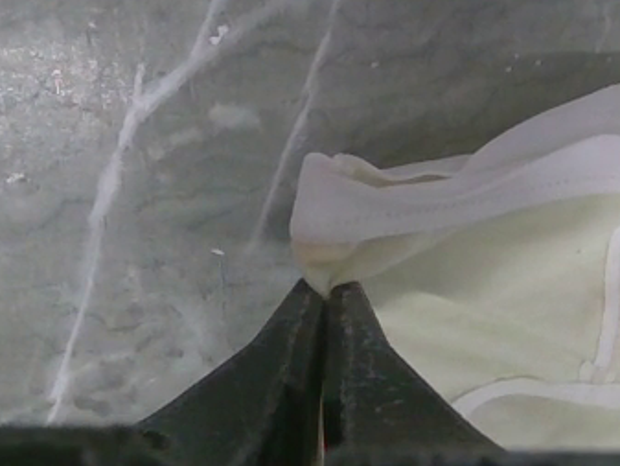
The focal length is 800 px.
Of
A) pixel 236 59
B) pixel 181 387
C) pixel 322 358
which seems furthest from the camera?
pixel 181 387

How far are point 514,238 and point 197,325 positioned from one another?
7.0 centimetres

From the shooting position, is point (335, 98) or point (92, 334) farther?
point (92, 334)

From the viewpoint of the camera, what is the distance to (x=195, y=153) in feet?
0.49

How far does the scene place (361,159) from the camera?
0.503ft

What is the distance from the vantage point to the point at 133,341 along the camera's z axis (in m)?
0.17

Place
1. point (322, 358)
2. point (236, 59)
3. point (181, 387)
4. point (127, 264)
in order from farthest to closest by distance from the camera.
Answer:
point (181, 387) → point (127, 264) → point (236, 59) → point (322, 358)

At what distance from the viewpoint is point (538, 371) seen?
0.19 m

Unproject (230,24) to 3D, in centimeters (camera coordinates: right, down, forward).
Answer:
(-1.3, -3.6, 13.6)

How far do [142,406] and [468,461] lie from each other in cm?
16.1

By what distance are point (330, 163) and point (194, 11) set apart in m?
0.04

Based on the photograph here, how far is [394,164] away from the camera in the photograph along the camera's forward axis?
155 mm

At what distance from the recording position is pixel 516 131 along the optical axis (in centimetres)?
15.2

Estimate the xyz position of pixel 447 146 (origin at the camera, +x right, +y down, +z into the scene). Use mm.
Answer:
(27, -17, 153)

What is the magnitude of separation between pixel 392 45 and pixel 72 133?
6.0cm

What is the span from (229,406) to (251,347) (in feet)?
0.07

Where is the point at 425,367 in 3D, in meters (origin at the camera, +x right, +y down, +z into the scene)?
(0.027, 0.031, 0.183)

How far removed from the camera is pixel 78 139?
0.15 m

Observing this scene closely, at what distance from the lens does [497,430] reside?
7.72 inches

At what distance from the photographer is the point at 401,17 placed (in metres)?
0.14

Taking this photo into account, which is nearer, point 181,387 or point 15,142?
point 15,142

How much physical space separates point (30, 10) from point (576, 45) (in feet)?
0.32
